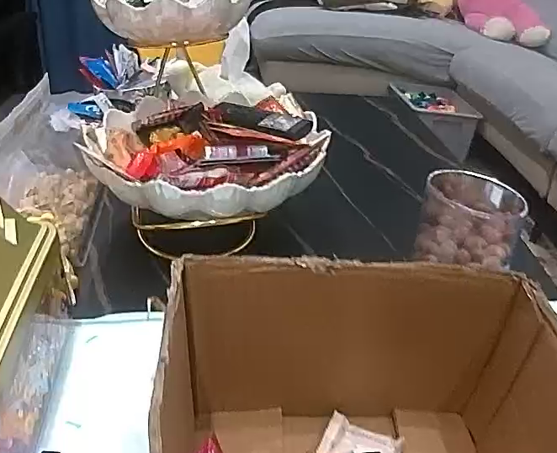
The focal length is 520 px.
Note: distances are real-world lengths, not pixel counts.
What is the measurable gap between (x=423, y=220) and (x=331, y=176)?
30.8 cm

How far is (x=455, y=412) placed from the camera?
0.386 m

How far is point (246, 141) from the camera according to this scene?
534mm

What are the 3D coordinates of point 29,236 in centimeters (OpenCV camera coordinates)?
(-20.3, 0.2, 39.0)

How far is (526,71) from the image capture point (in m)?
1.569

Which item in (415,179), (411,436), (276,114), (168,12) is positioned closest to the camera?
(411,436)

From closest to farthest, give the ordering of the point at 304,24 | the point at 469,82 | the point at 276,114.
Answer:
the point at 276,114 < the point at 469,82 < the point at 304,24

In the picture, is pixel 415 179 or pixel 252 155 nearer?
pixel 252 155

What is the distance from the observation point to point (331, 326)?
0.333m

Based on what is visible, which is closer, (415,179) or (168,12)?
(168,12)

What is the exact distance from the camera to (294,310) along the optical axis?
0.324 metres

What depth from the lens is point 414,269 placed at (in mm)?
315

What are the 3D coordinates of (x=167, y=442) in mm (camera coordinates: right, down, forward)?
(-50, 98, 218)

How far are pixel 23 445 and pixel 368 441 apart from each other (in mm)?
252

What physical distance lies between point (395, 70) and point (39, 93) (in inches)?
61.64

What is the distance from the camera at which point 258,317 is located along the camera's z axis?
32.5cm

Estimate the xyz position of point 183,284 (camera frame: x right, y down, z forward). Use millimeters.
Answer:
(-57, 34, 304)

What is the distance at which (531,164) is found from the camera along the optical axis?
4.648ft

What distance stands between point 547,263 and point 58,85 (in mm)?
2325

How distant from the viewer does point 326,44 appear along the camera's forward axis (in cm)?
184.2

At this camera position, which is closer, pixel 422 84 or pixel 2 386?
pixel 2 386

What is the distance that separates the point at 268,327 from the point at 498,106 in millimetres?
1457

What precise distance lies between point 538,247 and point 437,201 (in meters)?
1.164
